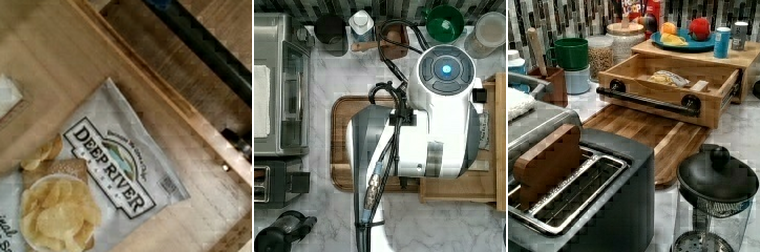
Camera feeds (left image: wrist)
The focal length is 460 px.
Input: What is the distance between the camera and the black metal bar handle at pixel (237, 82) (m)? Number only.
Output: 0.375
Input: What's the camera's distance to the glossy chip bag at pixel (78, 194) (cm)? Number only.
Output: 40.0
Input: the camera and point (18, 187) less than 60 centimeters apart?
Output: yes
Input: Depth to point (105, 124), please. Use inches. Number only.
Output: 16.4
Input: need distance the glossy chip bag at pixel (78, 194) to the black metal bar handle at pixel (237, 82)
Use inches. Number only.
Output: 6.5
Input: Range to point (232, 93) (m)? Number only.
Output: 0.444
